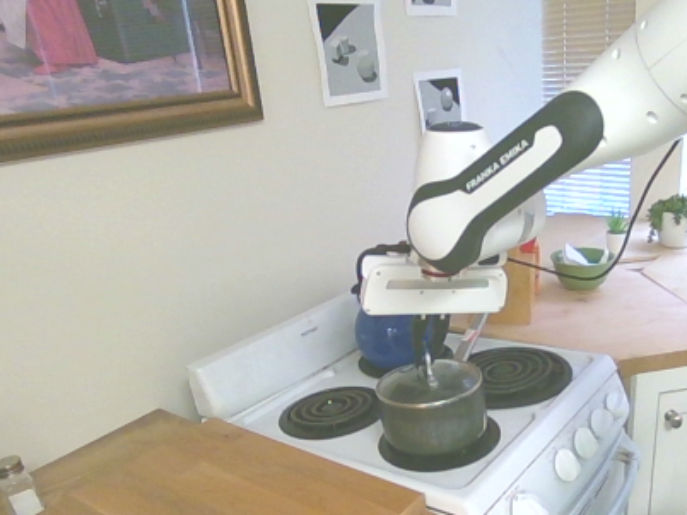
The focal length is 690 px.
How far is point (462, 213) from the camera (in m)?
0.71
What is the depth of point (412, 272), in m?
0.90
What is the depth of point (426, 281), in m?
0.92
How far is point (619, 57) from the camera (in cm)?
60.8
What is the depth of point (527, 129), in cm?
64.3
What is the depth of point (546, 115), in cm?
63.0
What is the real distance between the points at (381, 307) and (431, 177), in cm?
19.0
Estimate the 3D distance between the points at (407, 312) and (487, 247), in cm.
21.6
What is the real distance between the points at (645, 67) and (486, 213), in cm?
19.3
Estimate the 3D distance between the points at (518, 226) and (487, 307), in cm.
19.8
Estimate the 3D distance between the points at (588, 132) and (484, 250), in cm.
17.8
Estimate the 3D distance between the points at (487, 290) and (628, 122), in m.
0.36
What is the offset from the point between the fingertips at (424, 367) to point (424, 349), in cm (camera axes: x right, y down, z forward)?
0.0, -2.5, -3.0
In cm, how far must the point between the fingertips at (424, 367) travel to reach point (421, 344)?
4.9
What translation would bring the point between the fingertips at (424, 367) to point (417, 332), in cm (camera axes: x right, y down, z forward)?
-0.9, -4.9, -4.8
